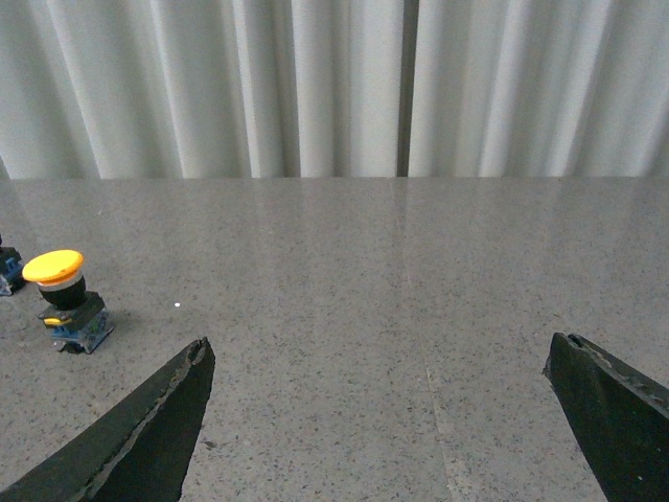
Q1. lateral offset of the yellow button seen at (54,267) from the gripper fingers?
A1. 21.3 centimeters left

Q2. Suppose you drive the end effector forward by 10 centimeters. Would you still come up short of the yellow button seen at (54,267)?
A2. yes

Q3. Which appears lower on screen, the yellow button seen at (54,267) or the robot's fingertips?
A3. the robot's fingertips

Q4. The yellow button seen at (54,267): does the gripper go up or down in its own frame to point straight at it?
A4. down

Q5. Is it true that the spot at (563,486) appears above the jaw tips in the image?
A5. no

